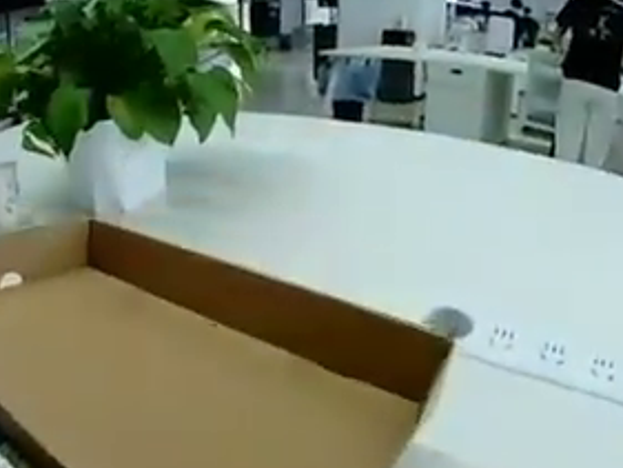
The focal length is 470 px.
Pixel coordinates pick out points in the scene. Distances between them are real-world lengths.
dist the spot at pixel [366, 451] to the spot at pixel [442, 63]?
302 centimetres

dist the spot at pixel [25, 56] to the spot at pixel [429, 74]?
286 centimetres

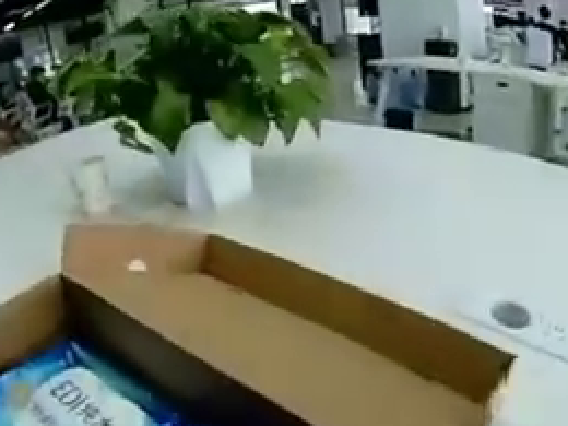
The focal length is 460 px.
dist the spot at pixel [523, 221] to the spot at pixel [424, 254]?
19 centimetres

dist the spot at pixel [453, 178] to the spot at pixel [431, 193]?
9 centimetres

